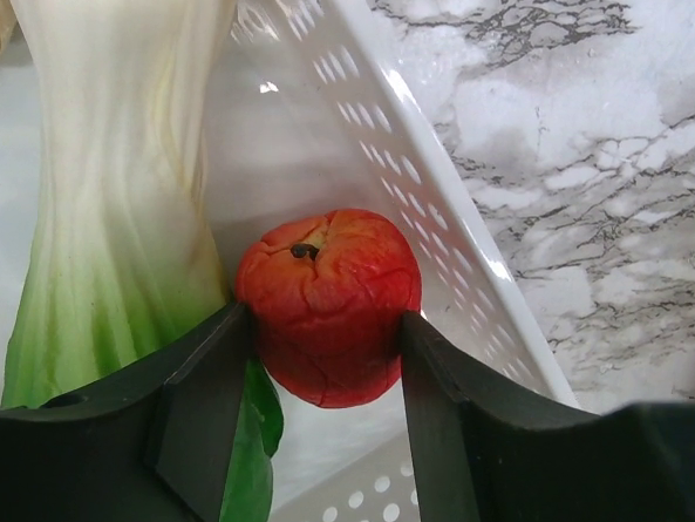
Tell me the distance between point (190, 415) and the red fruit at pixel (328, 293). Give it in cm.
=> 5.4 centimetres
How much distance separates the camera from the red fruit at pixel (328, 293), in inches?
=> 5.3 inches
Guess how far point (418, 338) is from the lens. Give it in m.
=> 0.116 metres
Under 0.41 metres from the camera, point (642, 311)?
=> yep
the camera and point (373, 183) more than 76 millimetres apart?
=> yep
